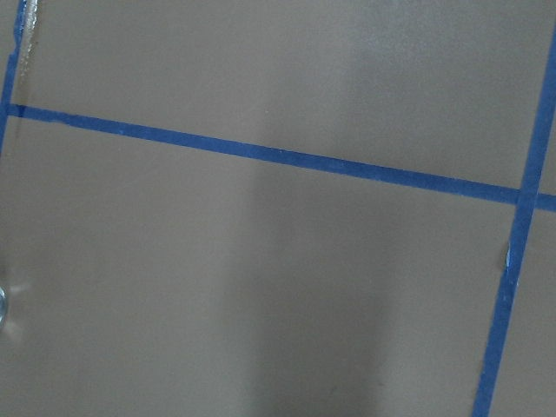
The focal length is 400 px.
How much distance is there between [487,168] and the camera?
26.0 cm

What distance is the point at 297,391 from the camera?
0.285m

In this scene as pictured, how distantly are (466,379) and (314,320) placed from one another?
0.345 feet

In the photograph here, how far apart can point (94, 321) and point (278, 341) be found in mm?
149

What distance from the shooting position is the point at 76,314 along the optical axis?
1.053 feet

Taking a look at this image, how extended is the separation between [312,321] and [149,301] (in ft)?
0.411

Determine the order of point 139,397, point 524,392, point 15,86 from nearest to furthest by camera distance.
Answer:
point 524,392
point 139,397
point 15,86

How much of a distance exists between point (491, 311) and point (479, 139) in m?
0.112

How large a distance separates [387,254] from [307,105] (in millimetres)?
117

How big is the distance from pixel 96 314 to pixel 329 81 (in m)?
0.252

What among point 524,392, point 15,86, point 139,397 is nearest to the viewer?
point 524,392

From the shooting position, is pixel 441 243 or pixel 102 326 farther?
pixel 102 326

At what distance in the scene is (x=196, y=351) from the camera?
30.0cm

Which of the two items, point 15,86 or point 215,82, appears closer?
point 215,82

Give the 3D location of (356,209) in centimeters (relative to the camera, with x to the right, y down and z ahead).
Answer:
(5.4, 0.2, 27.7)

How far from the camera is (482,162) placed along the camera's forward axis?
26.1 cm

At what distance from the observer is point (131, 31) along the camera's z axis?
0.312m

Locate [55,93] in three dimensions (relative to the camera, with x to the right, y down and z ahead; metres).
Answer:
(-0.182, -0.093, 0.326)

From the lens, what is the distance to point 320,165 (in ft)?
0.927

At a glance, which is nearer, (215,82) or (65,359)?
(215,82)

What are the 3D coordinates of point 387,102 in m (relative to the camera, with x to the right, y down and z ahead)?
(0.073, -0.072, 0.273)

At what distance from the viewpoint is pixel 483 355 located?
260mm

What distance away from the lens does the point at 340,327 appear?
0.916ft
